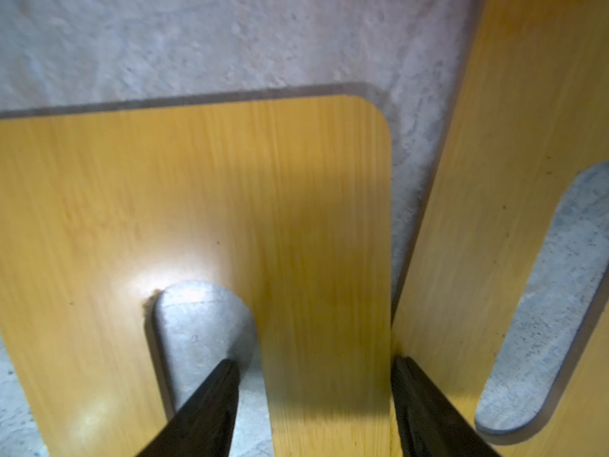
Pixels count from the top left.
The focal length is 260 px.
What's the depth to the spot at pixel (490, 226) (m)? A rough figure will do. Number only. 0.09
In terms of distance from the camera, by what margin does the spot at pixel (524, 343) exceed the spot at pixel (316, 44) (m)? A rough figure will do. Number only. 0.03
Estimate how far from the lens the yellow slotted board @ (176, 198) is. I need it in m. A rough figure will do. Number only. 0.08
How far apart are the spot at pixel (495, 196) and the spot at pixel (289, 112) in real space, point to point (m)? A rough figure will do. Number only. 0.07
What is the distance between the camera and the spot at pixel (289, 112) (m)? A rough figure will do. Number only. 0.07
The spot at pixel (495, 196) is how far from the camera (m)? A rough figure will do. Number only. 0.08
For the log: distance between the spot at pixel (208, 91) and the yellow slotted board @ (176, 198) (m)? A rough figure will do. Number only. 0.03
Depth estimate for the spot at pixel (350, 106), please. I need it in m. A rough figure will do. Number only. 0.07
